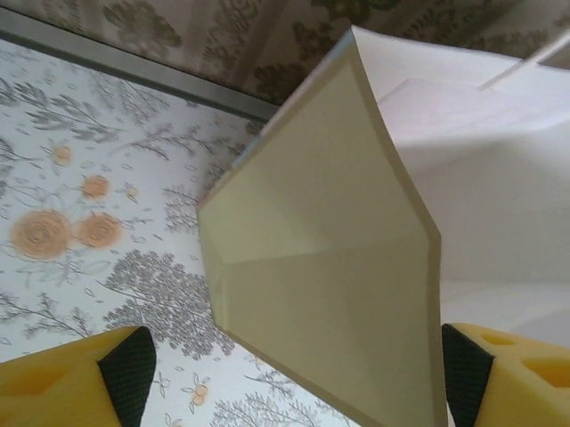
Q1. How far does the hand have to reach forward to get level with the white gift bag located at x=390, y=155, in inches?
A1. 0.5 in

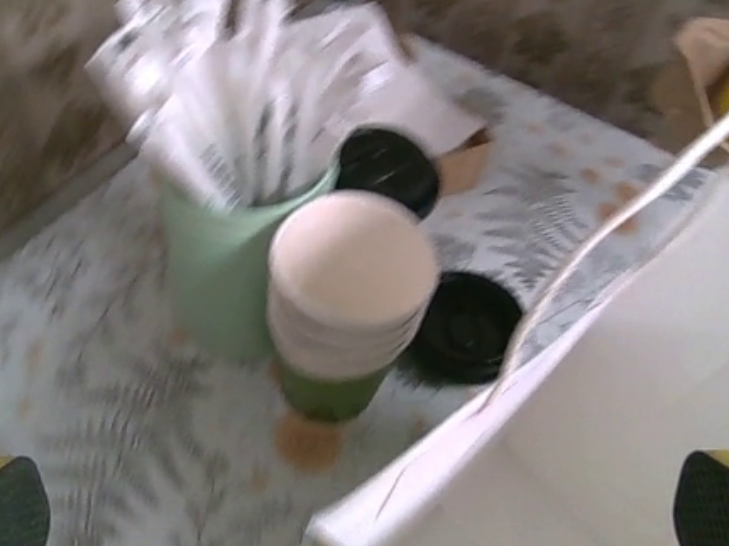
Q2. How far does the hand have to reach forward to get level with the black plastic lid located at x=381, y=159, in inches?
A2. 14.2 in

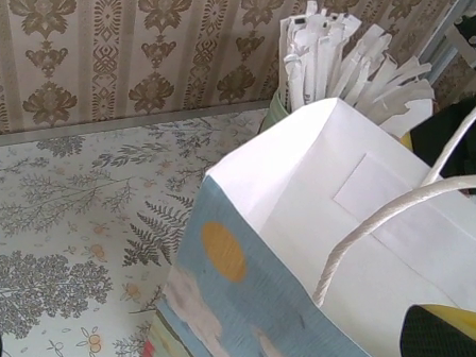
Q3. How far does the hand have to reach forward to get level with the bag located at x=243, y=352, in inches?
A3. 3.1 in

